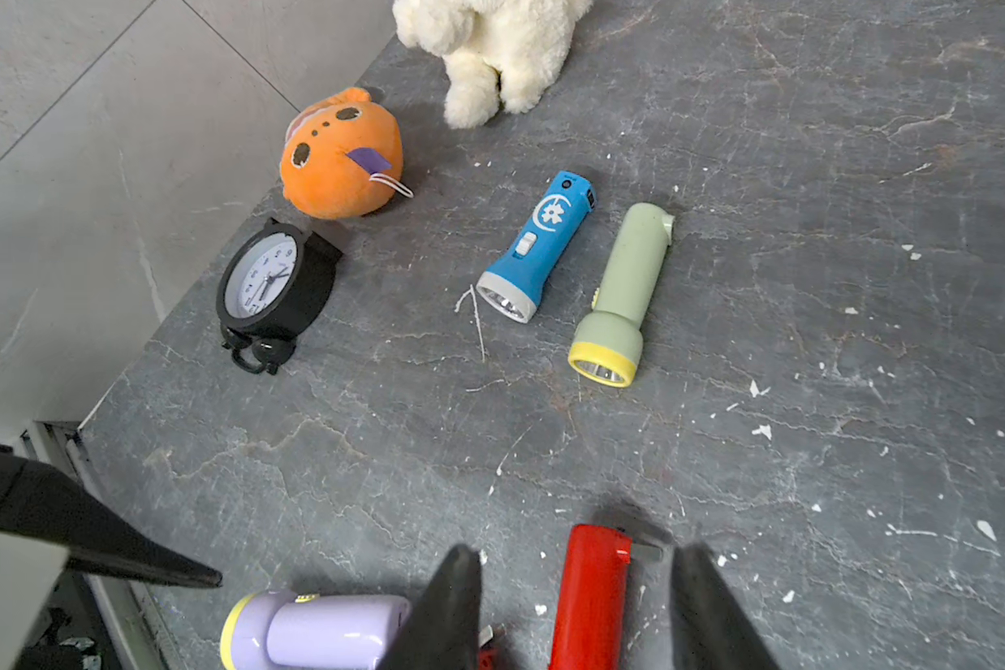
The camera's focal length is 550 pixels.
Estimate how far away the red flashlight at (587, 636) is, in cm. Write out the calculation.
Actual size ≈ 3.6 cm
Edge pixels: (553, 633), (621, 639)
Apparent size = sqrt((621 - 553)^2 + (639 - 633)^2) = 68 px
Distance from the camera = focal length * actual size / apparent size = 550 * 3.6 / 68 = 29.1 cm
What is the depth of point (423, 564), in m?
0.367
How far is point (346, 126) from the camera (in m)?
0.490
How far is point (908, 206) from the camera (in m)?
0.354
